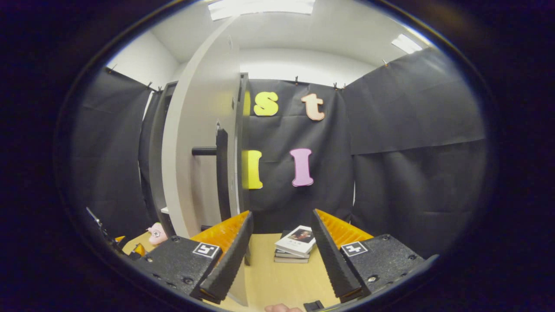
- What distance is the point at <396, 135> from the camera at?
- Its depth is about 573 millimeters.
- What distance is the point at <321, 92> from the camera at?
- Its depth is about 1013 millimeters.
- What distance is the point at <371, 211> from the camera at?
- Its depth is about 736 millimeters.
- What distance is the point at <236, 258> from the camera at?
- Its depth is about 74 millimeters.
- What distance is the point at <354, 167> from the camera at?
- Its depth is about 931 millimeters.
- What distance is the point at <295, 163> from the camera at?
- Its depth is about 954 millimeters.
